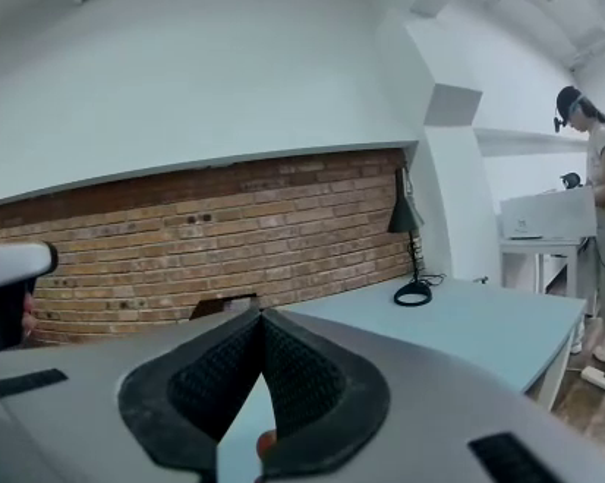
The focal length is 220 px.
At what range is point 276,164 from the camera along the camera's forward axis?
98.7 centimetres

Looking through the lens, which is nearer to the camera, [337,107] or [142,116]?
[142,116]

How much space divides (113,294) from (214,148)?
0.838m

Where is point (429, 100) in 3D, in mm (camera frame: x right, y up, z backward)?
(630, 630, -869)

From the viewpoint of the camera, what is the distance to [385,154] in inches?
44.63

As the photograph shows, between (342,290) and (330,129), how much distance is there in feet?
2.453

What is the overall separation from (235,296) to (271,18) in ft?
4.694

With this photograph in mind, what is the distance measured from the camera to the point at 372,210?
1.118 meters

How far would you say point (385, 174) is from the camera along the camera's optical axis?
1135mm

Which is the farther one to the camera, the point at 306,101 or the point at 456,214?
the point at 456,214

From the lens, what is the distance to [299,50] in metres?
0.848

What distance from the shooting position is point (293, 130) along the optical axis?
2.815ft

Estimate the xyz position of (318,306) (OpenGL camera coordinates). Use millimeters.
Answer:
(71, -277, -955)

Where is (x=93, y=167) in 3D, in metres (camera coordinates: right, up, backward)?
(-0.877, 0.282, -0.647)

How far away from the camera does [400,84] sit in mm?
973

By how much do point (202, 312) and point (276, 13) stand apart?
4.977ft

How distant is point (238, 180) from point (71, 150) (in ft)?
2.670

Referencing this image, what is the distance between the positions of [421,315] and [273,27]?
143.6cm

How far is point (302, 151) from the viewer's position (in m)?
0.905

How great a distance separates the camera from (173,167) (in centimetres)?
78.0

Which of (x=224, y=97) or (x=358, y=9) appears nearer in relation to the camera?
(x=224, y=97)
